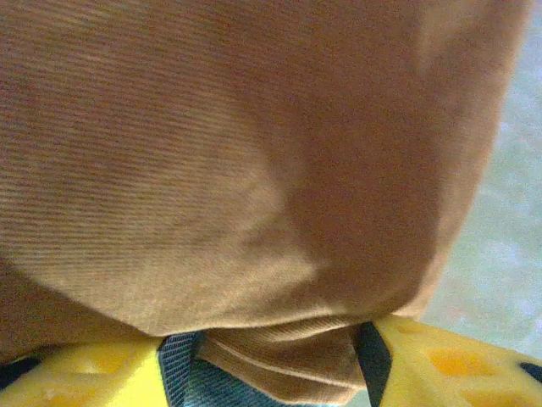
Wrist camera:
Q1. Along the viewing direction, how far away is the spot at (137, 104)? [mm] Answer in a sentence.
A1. Looking through the camera, the spot at (137, 104) is about 56 mm away.

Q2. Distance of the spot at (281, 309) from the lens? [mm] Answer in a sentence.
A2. In this image, the depth of the spot at (281, 309) is roughly 77 mm.

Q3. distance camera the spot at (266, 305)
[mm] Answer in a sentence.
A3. Along the camera's viewing axis, the spot at (266, 305) is 76 mm out.

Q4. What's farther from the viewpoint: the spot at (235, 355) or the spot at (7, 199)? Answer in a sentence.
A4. Seen from the camera, of the spot at (235, 355) and the spot at (7, 199) the further one is the spot at (235, 355).

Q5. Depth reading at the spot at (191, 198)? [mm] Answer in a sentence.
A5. The photo places the spot at (191, 198) at a depth of 62 mm.

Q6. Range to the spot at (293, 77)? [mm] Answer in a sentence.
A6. From where the picture was taken, the spot at (293, 77) is about 67 mm away.

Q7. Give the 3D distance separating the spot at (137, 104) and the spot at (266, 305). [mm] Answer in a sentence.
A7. The spot at (137, 104) and the spot at (266, 305) are 50 mm apart.

